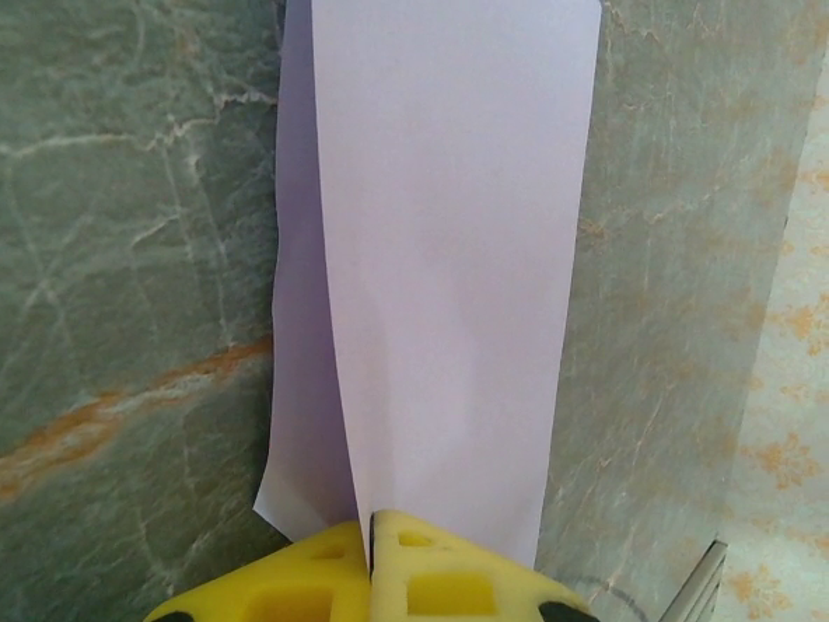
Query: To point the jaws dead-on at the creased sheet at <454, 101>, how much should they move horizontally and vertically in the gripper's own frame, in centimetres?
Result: 1.3 cm to the right, 6.7 cm up
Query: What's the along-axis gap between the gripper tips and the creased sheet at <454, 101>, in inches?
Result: 1.5 in
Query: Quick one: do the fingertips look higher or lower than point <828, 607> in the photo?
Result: higher
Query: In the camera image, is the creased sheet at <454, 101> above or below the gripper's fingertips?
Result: above
